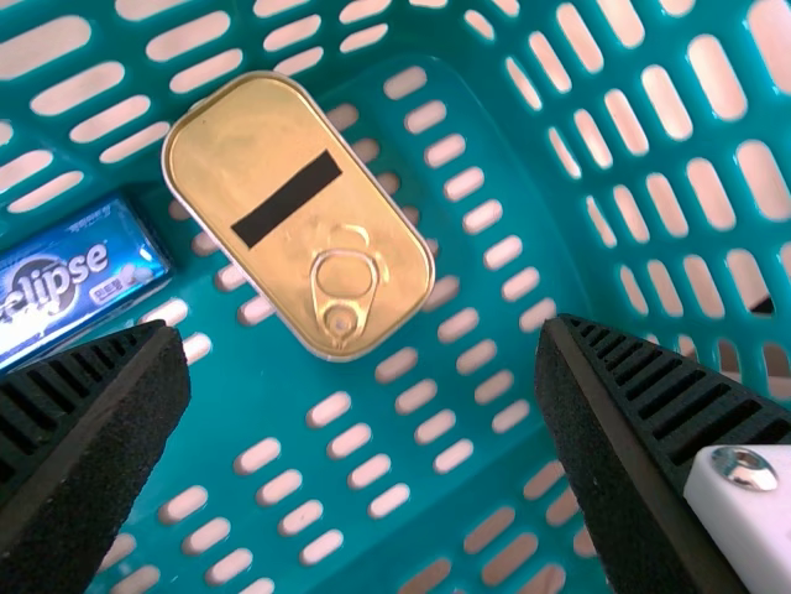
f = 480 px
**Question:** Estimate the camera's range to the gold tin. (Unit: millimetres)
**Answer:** 166 mm from the camera.

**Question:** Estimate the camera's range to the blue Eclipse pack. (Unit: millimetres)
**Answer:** 178 mm from the camera.

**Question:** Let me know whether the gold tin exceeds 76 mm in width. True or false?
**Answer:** False

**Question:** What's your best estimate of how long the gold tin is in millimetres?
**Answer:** Best guess, 101 mm.

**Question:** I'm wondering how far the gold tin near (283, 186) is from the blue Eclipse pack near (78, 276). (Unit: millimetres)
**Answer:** roughly 86 mm

